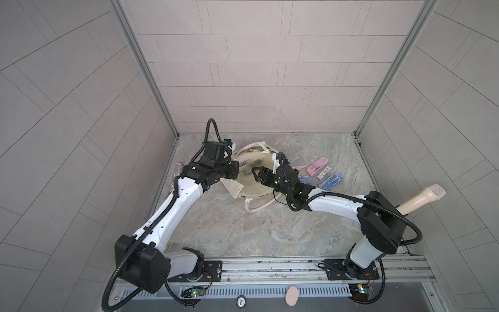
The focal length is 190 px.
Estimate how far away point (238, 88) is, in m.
1.013
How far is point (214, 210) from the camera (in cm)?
89.1
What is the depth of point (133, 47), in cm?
82.1
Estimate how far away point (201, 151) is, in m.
0.594
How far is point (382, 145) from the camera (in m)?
1.018
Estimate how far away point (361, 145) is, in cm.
120.9
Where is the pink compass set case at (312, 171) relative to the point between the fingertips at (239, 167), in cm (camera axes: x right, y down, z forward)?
36.6, 4.1, 23.2
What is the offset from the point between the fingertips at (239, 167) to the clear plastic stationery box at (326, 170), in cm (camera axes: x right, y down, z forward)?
43.6, 3.5, 22.2
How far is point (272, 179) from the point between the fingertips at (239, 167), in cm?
14.8
